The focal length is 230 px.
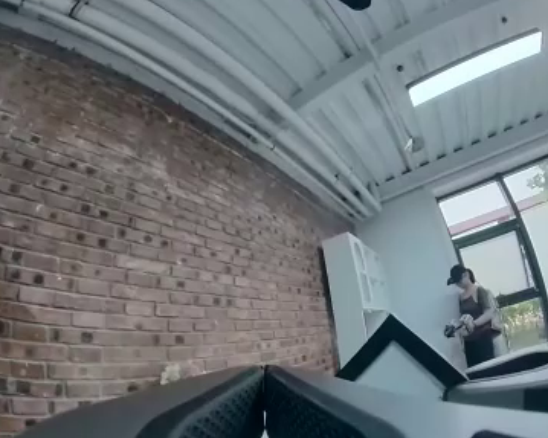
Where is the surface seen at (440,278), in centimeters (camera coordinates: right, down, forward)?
(198.0, 64.5, 235.4)

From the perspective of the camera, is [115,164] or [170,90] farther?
[170,90]

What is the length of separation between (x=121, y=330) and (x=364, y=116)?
248.4cm

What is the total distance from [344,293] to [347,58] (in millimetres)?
1899

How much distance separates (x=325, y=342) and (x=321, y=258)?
760 mm

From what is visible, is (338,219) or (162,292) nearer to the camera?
(162,292)

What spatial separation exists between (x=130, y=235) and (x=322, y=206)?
2069 mm

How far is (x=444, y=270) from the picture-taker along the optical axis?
235.7 cm

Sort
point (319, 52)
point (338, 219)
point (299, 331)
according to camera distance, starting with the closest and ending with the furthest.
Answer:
1. point (299, 331)
2. point (319, 52)
3. point (338, 219)

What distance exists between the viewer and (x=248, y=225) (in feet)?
4.903

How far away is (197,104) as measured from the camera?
4.959 ft

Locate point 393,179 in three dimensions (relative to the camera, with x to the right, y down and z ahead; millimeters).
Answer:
(1645, -581, 3054)

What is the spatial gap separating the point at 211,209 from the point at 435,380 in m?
1.279

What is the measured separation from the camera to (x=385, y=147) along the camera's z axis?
2539mm

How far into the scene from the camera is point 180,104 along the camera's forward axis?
1.446m

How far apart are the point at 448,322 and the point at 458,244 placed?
1.085m

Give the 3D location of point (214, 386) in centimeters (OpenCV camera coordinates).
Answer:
(-2.1, 6.0, 6.8)

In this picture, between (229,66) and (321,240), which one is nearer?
(229,66)

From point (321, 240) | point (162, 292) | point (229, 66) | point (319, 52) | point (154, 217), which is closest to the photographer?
point (162, 292)

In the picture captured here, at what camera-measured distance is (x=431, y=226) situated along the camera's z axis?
263.5 centimetres

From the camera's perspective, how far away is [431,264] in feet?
8.097

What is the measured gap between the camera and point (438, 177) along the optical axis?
8.999 feet

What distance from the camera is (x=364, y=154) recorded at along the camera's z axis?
261.8 centimetres
